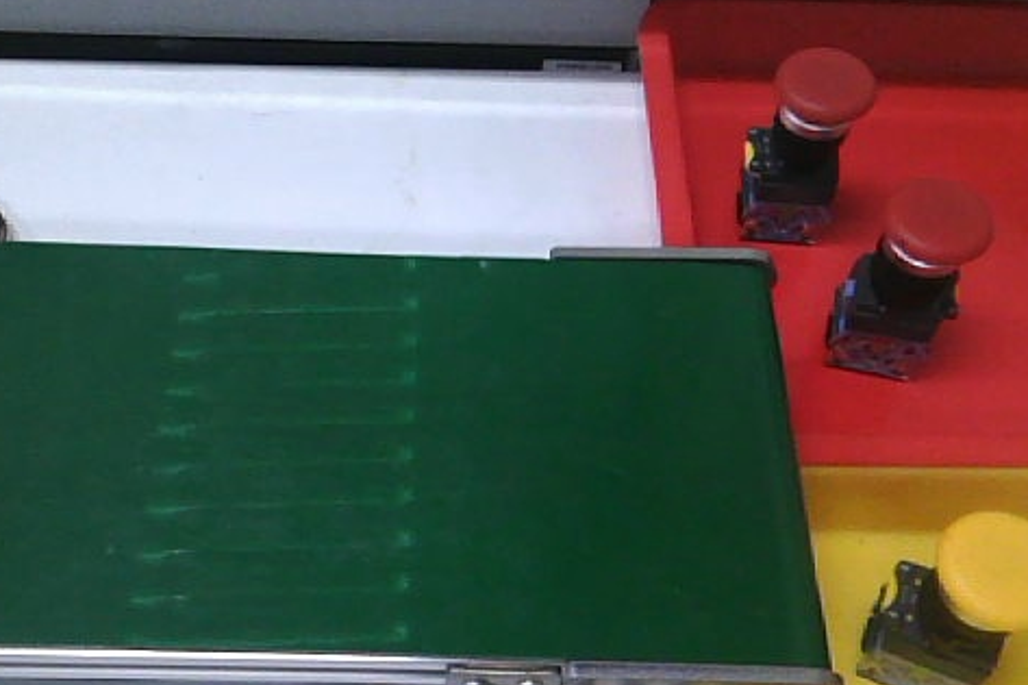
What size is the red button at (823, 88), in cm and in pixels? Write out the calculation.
Physical size ≈ 3.6 cm
Edge pixels: (776, 88), (874, 88)
Apparent size = 874 − 776 = 98 px
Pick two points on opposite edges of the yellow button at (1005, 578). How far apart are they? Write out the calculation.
Physical size ≈ 3.5 cm
Edge pixels: (1005, 514), (1005, 631)
Apparent size = 631 − 514 = 117 px
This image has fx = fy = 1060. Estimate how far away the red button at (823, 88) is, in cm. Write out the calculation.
Distance = focal length × physical size ÷ apparent size = 1060 × 3.6 ÷ 98 = 38.9 cm
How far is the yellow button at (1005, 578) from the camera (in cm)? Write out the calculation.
Distance = focal length × physical size ÷ apparent size = 1060 × 3.5 ÷ 117 = 31.7 cm
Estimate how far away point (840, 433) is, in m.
0.41
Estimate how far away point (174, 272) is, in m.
0.37
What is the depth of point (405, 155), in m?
0.49
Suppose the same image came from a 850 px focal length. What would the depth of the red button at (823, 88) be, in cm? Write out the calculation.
Distance = focal length × physical size ÷ apparent size = 850 × 3.6 ÷ 98 = 31.2 cm
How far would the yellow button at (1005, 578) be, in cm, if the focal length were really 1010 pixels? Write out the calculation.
Distance = focal length × physical size ÷ apparent size = 1010 × 3.5 ÷ 117 = 30.2 cm
